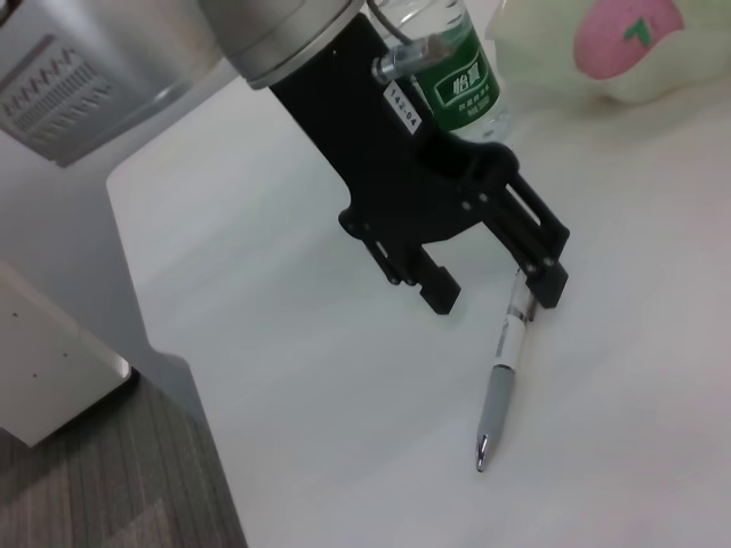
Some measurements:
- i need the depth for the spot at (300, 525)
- 35.6 centimetres.
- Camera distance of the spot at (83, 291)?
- 91.4 centimetres.
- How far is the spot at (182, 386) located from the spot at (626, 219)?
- 78.9 centimetres.
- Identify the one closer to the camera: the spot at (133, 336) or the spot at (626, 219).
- The spot at (626, 219).
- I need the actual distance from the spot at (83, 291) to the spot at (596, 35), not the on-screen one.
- 72.3 centimetres.
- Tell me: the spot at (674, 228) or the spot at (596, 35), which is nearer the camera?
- The spot at (674, 228).
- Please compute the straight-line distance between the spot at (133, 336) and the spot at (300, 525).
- 68.3 centimetres.
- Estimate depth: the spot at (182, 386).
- 102.7 centimetres.
